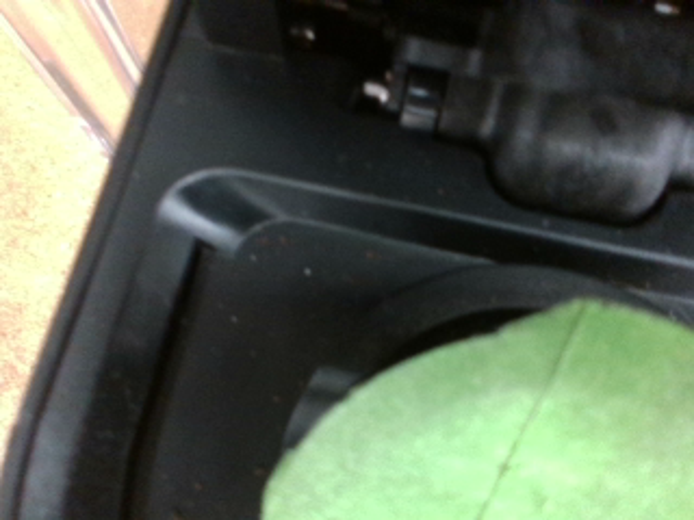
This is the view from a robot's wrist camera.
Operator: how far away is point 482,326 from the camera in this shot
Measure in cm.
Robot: About 8.4 centimeters.
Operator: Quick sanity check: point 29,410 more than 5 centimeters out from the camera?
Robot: Yes.
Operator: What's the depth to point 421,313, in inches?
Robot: About 3.2 inches.
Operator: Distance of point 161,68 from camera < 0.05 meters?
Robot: No.
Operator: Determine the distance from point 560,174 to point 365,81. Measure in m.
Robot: About 0.030 meters.
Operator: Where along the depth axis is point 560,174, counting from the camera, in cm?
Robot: About 8.4 centimeters.
